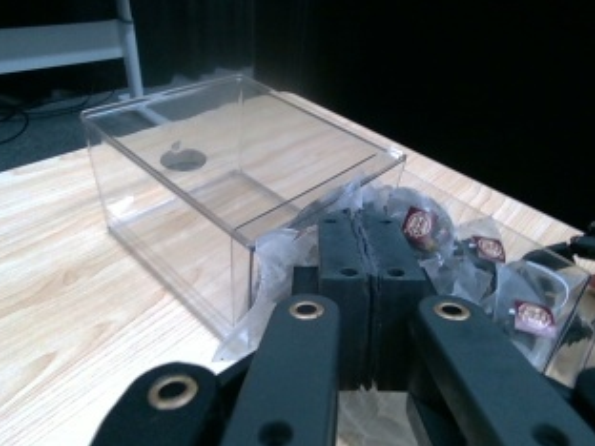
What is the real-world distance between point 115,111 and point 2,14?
6.042 ft

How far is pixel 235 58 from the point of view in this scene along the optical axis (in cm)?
232.6

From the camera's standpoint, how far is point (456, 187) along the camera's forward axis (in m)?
0.49

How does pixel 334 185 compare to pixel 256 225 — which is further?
pixel 334 185

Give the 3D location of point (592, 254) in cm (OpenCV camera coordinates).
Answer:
(25.5, 2.7, 34.6)

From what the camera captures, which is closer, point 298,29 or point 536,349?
point 536,349

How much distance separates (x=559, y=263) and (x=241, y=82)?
30.6 cm

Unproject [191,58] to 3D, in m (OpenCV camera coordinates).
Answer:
(-0.540, -0.845, 2.132)

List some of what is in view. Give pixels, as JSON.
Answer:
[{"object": "box", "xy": [195, 183]}]

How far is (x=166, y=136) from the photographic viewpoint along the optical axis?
0.36m

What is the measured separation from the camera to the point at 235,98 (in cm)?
40.0

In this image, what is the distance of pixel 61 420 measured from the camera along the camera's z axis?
245 millimetres

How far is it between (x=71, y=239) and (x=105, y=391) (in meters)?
0.15

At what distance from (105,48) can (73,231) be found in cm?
156.2

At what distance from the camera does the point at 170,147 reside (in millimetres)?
374

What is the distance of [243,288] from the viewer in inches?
9.46

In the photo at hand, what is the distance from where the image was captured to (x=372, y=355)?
3.27 inches

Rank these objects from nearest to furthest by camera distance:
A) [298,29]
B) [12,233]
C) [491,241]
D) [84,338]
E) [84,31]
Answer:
1. [491,241]
2. [84,338]
3. [12,233]
4. [298,29]
5. [84,31]
